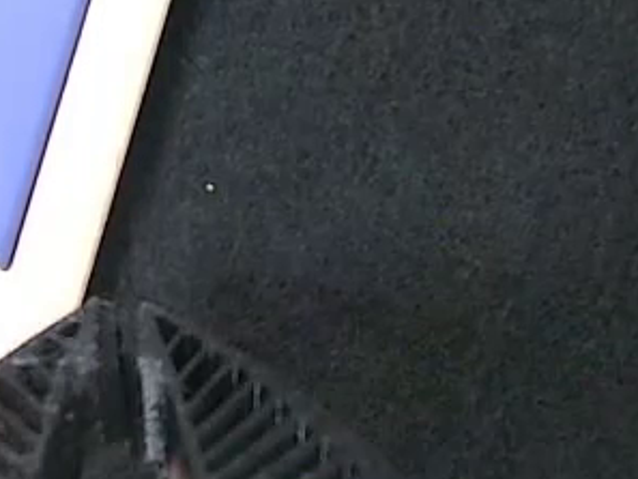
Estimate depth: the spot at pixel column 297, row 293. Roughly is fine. Looks like 148 mm.
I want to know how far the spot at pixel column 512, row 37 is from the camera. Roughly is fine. Approximately 154 mm.
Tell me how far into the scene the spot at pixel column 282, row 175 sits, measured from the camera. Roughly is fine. Somewhere near 147 mm.
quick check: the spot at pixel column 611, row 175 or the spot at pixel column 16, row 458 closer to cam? The spot at pixel column 16, row 458 is closer.
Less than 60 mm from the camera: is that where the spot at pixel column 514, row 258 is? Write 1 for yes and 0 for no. 0
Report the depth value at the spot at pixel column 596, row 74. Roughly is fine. I'd estimate 156 mm.
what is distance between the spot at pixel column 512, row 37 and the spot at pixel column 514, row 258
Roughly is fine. roughly 34 mm
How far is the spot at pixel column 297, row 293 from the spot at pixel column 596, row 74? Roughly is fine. 57 mm or so.
